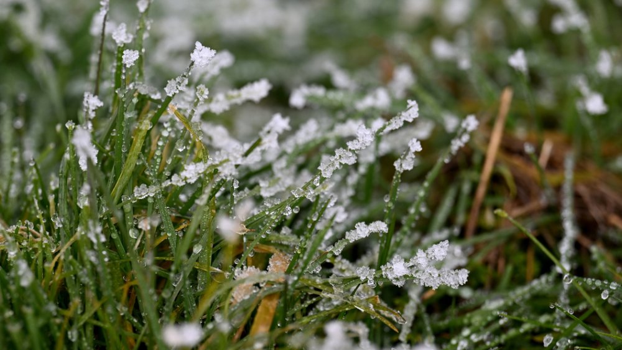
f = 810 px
Measure the width of the frost-covered stem at pixel (x=566, y=226) from the image. (in cm)
0.4
Camera distance of the frost-covered stem at pixel (x=566, y=226)? (in cm)
23.6
Longest side of the frost-covered stem at pixel (x=566, y=226) — how long? (in cm)
5.0
